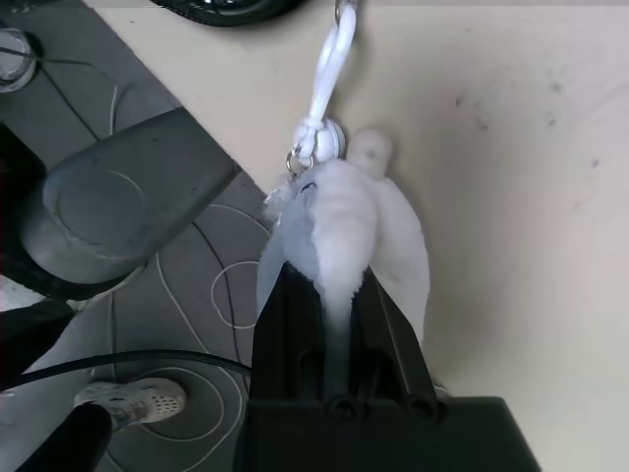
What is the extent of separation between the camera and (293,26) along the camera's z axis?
17.3 cm

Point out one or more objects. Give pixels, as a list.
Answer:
- pom-pom (345, 222)

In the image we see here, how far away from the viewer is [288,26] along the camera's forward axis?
6.83 inches
